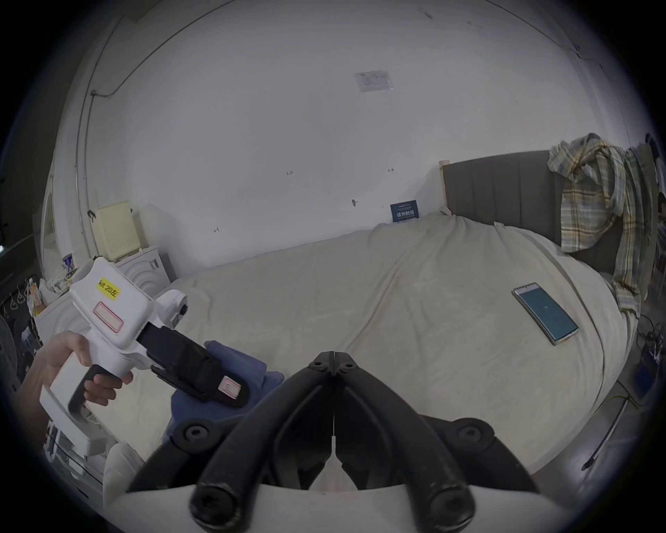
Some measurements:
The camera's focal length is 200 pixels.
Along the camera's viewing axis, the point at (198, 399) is 14.2 centimetres out.
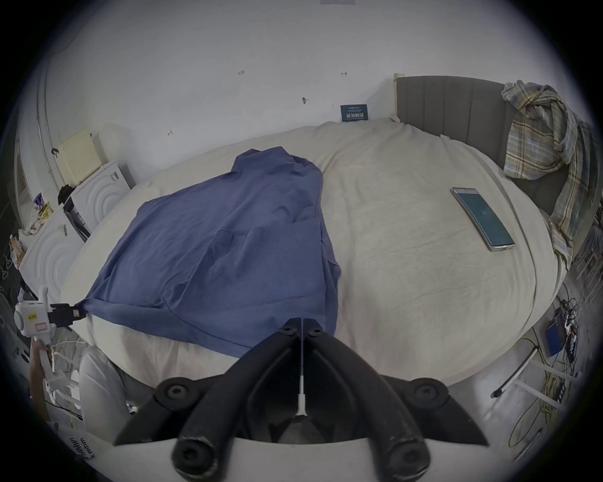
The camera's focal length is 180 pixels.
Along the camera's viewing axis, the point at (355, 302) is 17.7 centimetres out.
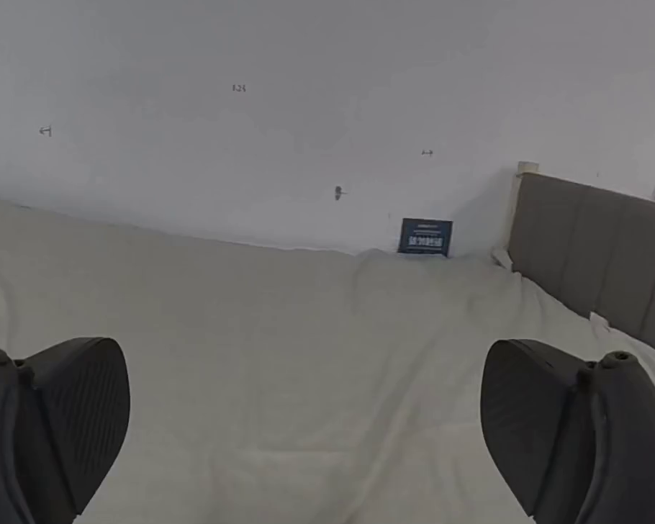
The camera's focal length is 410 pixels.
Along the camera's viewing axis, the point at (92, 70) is 103.9 centimetres out.
